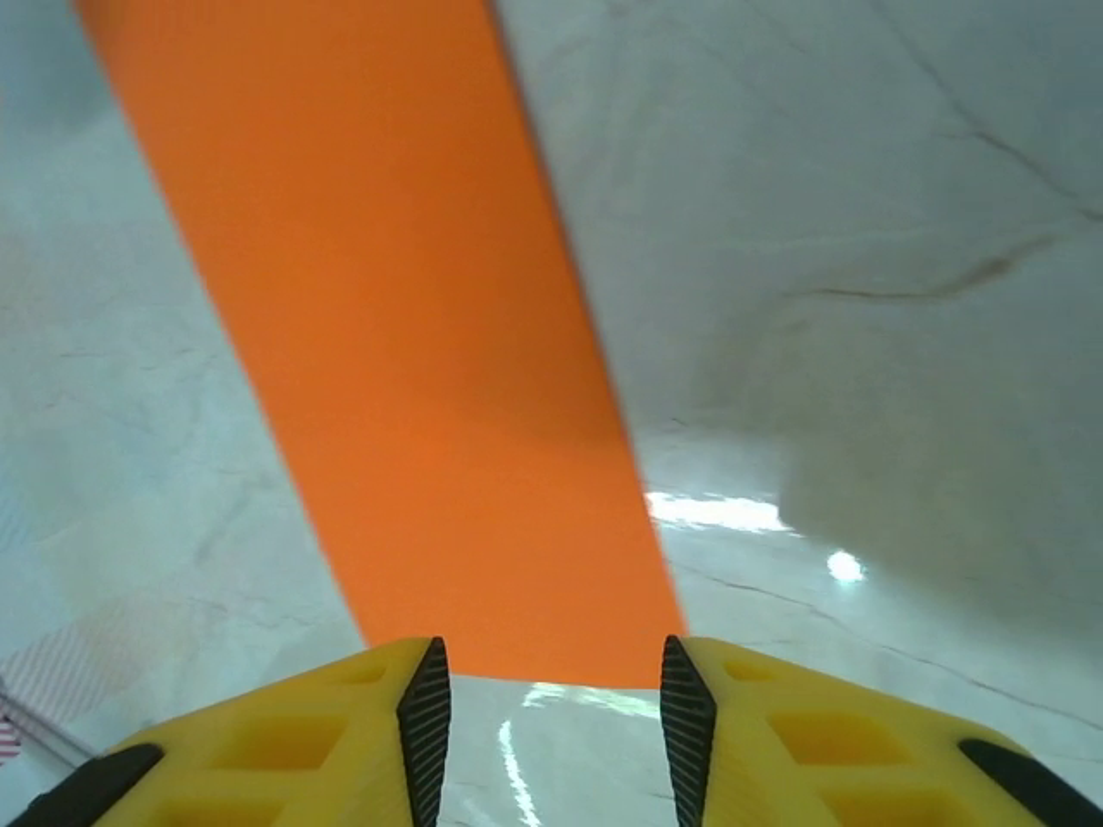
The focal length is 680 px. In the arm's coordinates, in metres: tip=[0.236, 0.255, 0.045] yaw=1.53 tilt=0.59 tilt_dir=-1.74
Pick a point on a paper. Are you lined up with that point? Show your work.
Paper: at (414, 345)
Going straight down, the gripper lands at: (665, 549)
Error right in the image ≈ -0.056 m
Error up in the image ≈ 0.030 m
Image right, in the arm's axes = (cos(yaw), sin(yaw)) = (cos(1.53), sin(1.53)) = (0.041, 0.999)
Image up, in the arm's axes = (-sin(yaw), cos(yaw)) = (-0.999, 0.041)
Move = error right × image right + error up × image up = -0.056 × (0.041, 0.999) + 0.030 × (-0.999, 0.041) = (-0.032, -0.055) m
New position = tip + move = (0.236, 0.255) + (-0.032, -0.055) = (0.204, 0.200) m
Length of the move = √((-0.032)² + (-0.055)²) = 0.064 m
Lined up (within 0.02 m)? 0.064 ≥ 0.02, so no
